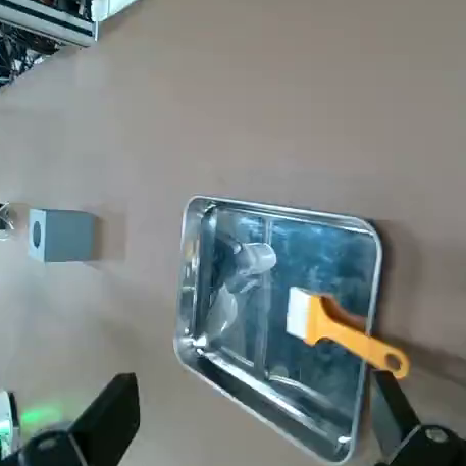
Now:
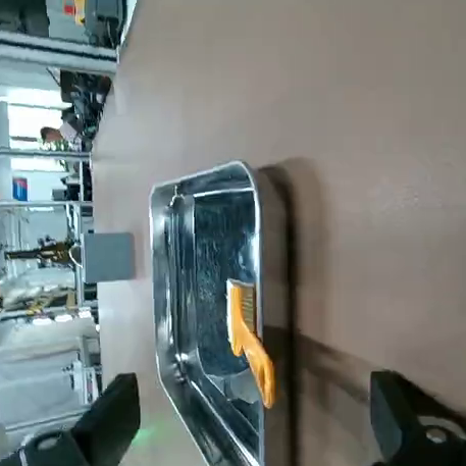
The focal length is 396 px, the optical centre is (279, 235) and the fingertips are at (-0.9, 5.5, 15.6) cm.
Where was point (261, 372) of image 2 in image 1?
[388, 357]
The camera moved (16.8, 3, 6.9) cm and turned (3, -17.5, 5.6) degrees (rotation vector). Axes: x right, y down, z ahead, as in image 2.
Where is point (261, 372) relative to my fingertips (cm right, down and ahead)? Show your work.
Match in image 1: (388, 357)
Lens distortion: small
Corrected for the turn = (388, 357) rotated by (-3, 17.5, -5.6) degrees = (554, 381)
Shift in x = 554 - 261 = 293 px
Pixels from centre = 554 - 279 = 275 px
Depth = (focal length * move right - pixels from centre * move ahead) / shift = (396 * 16.8 - 275 * 6.9) / 293 = (6652.8 - 1897.5) / 293 = 4755.3 / 293 = 16.2 cm
Right of the camera = (x - centre x) * depth / focal length = (261 - 279) * 16.2 / 396 = -0.7 cm
Down from the camera = (y - centre y) * depth / focal length = (372 - 235) * 16.2 / 396 = 5.6 cm
From the fingertips = (right, down, depth) - fingertips = (-0.7, 5.6, 16.2) - (-0.9, 5.5, 15.6) = (0.2, 0.1, 0.6) cm
Would the fingertips close on that exact spot? maybe
